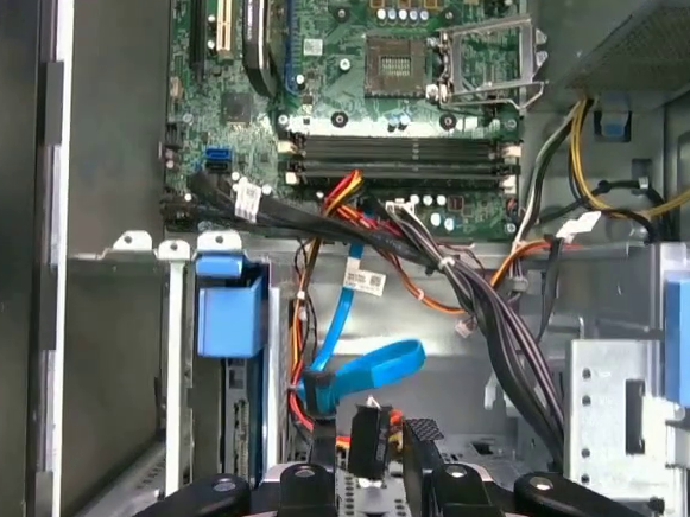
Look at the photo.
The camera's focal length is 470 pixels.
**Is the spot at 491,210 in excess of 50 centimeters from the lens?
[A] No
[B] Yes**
[A]

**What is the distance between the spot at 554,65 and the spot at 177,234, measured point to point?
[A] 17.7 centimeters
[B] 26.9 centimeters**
[B]

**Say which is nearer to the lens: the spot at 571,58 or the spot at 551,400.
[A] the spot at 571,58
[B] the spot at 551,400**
[B]

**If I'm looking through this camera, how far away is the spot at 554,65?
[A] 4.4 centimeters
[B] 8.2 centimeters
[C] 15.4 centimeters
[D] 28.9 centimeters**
[D]

